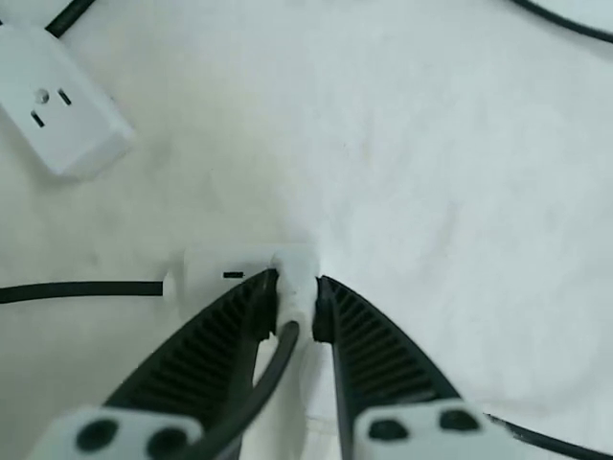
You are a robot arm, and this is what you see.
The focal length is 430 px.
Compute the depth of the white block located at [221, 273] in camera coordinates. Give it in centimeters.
16.3 centimeters

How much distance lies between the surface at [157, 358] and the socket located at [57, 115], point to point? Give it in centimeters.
9.8 centimeters

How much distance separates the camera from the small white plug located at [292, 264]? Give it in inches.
5.4 inches

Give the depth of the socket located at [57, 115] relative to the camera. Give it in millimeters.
145 millimeters

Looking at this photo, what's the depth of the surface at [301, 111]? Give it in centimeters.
16.6 centimeters

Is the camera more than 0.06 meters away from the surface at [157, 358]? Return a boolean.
True

